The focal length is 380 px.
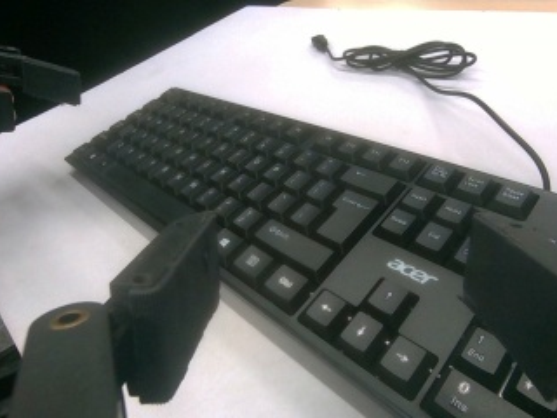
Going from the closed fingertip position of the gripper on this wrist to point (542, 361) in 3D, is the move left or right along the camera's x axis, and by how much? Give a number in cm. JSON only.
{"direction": "right", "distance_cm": 2.8}

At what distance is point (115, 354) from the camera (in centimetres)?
6.3

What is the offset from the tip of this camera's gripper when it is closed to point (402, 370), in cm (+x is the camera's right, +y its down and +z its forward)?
(2.7, 4.9, 2.0)

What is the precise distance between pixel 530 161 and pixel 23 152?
18.18 inches

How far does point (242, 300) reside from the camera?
19.6 cm

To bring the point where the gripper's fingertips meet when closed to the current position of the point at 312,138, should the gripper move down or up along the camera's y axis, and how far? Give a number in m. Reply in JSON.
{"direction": "up", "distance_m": 0.057}

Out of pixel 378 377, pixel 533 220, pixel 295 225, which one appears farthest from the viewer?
pixel 295 225

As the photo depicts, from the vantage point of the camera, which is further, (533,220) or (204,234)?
(533,220)

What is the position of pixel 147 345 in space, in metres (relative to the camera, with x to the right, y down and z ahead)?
(-0.024, 0.025, 0.072)

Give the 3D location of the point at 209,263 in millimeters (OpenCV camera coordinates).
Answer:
(-17, 14, 95)

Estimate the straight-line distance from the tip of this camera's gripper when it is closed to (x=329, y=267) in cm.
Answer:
6.9

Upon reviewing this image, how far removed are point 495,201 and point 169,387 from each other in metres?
0.160

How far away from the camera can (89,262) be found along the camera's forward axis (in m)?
0.253

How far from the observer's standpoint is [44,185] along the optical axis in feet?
1.147

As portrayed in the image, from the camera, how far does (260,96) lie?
0.365 meters

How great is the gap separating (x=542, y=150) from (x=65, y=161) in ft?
1.224

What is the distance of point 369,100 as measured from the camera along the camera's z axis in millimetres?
309

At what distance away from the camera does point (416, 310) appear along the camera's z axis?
0.147m

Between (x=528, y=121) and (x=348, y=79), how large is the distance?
160mm

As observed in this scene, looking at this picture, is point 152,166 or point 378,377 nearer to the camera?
point 378,377

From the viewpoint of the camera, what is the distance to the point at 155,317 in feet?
0.233

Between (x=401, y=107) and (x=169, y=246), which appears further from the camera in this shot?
(x=401, y=107)

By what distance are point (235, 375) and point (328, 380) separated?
4.2 cm

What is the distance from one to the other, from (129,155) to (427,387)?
272 millimetres

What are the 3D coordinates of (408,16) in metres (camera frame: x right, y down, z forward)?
(0.150, -0.223, 0.426)

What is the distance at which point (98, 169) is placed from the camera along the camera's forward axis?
1.022 ft

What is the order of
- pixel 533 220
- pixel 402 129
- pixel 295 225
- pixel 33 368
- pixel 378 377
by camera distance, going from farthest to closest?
pixel 402 129
pixel 295 225
pixel 533 220
pixel 378 377
pixel 33 368
